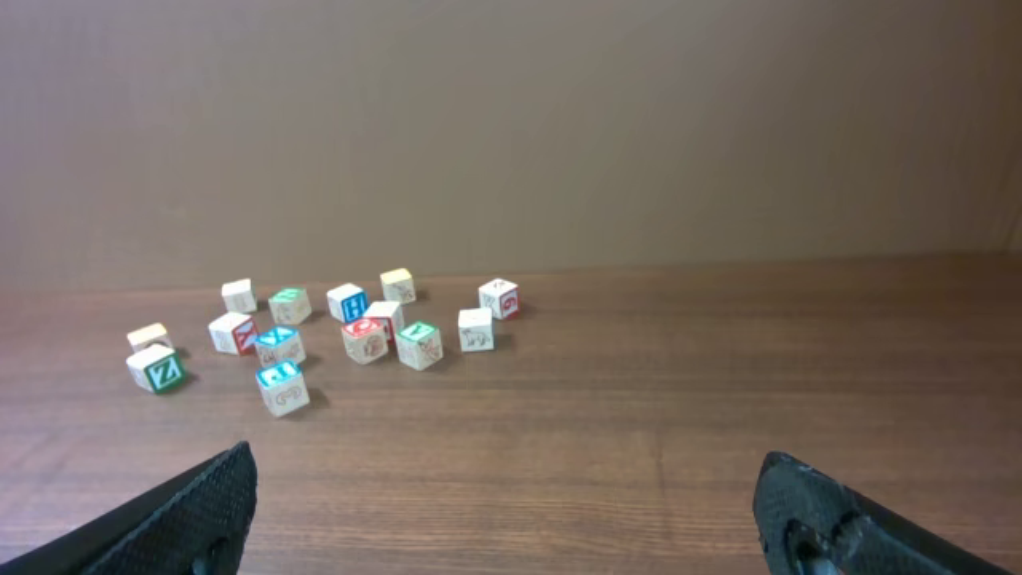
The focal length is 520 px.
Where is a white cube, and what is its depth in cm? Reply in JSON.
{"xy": [281, 382], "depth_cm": 41.0}
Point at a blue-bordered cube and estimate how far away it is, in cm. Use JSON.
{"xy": [278, 342], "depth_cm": 46.5}
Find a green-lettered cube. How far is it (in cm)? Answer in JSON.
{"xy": [154, 364], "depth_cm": 45.5}
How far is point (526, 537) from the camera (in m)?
0.30
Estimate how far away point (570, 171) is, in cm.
57.7
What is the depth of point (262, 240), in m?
0.65
